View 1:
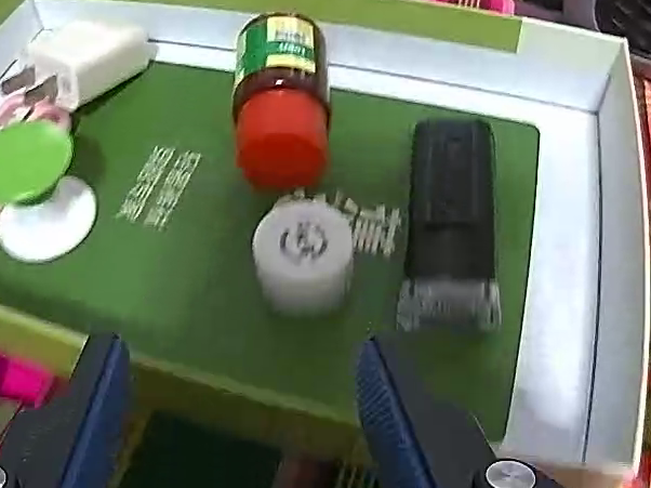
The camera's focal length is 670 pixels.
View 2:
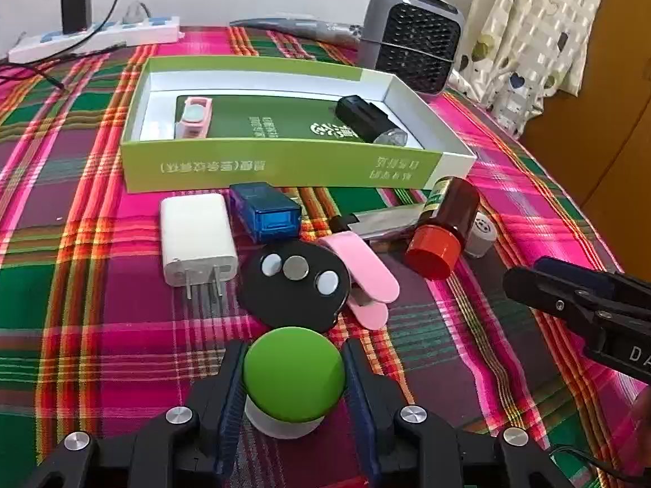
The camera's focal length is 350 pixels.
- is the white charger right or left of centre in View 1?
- Left.
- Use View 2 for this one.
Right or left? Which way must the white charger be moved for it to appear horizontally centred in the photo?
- Right.
